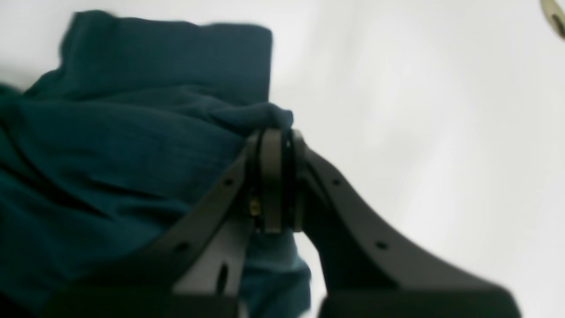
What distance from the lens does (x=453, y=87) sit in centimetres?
22.6

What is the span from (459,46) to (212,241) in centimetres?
28.8

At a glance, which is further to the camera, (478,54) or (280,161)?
(478,54)

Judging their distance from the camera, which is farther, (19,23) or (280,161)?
(19,23)

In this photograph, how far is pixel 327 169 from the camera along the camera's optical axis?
3.50 inches

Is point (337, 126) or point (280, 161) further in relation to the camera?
point (337, 126)

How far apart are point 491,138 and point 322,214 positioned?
0.235 m

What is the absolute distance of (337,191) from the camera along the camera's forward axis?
0.077 m

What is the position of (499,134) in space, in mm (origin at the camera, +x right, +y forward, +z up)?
(203, 225, 24)

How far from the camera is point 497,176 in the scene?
0.220m

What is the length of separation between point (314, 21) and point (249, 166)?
0.596 feet

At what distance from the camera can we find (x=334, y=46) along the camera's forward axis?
0.217 m

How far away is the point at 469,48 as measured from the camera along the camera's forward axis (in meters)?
0.234

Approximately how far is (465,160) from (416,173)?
51 mm

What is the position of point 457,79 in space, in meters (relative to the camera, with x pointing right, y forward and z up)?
(0.165, 0.228, 0.076)

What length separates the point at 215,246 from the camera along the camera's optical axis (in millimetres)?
63

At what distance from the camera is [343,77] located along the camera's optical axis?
0.214m

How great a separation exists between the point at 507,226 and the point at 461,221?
1.81 inches

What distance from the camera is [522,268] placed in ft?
0.694

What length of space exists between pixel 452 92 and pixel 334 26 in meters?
0.126

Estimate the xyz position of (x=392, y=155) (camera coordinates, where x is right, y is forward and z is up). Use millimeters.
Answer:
(95, 210, 3)
